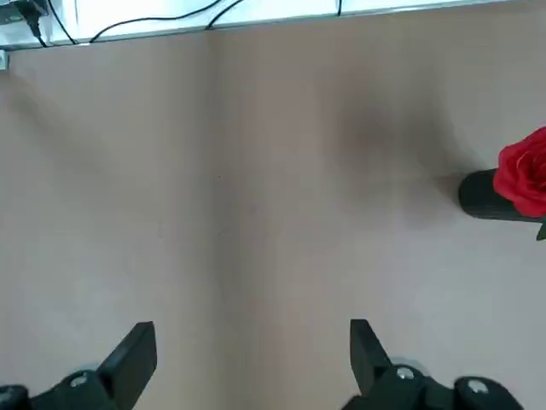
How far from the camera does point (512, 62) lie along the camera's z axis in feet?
2.156

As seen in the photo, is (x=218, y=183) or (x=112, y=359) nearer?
(x=112, y=359)

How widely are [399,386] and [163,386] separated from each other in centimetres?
71.5

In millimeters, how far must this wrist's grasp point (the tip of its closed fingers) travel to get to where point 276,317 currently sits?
540

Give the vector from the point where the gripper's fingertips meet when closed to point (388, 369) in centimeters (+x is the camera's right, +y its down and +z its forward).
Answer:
(4.4, -0.5, -5.5)

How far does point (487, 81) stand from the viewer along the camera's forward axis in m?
0.658

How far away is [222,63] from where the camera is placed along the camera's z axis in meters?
0.673

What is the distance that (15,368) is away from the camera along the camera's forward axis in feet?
2.229

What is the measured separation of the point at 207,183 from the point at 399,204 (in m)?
0.390

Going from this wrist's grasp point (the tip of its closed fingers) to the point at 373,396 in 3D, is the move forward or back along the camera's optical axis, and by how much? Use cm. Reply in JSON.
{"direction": "back", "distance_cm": 7.2}

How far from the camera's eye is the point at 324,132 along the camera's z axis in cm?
66.7

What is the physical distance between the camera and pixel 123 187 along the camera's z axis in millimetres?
677

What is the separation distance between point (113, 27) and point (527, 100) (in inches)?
33.67

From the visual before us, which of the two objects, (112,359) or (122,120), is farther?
(122,120)

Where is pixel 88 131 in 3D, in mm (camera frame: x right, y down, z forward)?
(-385, -156, 680)

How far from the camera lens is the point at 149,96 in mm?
677

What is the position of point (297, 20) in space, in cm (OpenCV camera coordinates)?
(4.7, -37.8, 67.0)

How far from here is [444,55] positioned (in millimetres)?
661

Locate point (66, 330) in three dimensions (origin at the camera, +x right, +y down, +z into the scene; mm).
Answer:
(-430, 257, 677)

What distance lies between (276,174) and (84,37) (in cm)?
49.0

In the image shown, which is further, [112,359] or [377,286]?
[377,286]

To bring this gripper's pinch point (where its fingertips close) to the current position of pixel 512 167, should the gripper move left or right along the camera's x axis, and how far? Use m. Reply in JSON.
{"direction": "right", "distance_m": 0.271}

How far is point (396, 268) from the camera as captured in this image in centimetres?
66.2

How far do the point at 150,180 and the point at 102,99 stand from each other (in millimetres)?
197

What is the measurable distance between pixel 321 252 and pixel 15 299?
2.095ft
